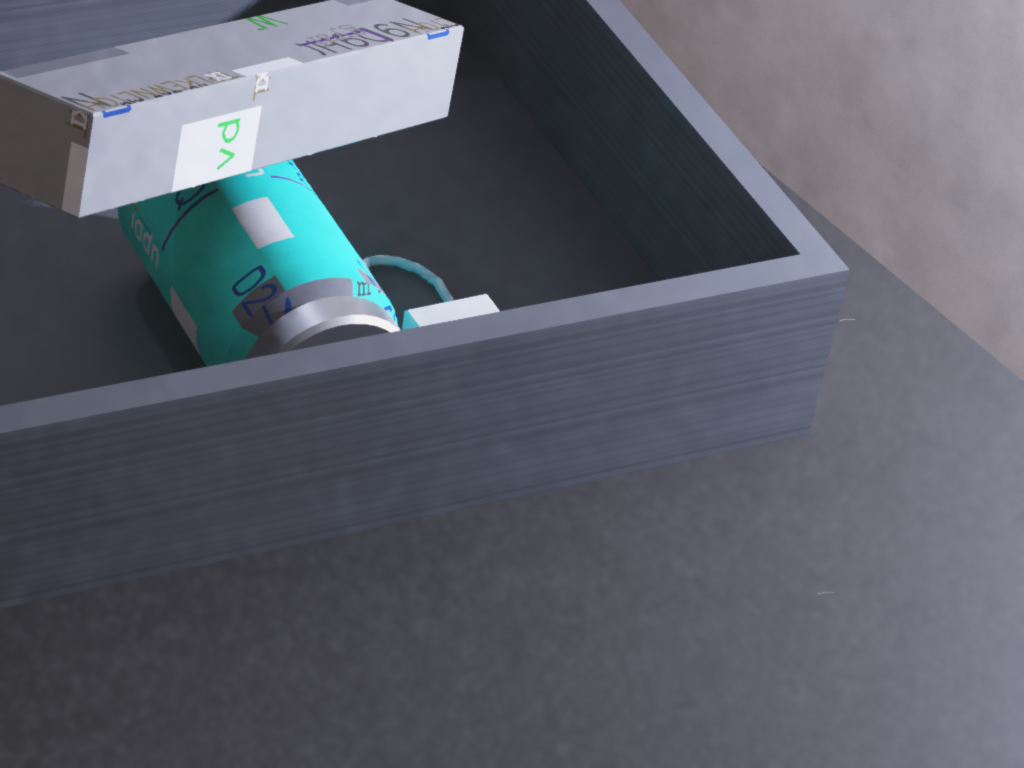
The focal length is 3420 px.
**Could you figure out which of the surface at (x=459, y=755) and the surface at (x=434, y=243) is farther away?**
The more distant is the surface at (x=434, y=243).

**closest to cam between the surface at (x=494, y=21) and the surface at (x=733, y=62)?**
The surface at (x=494, y=21) is in front.

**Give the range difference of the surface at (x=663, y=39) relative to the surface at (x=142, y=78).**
It's 0.82 metres farther away.

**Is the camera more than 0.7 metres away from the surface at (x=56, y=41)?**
yes

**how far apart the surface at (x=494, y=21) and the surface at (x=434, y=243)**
They're about 0.13 metres apart.

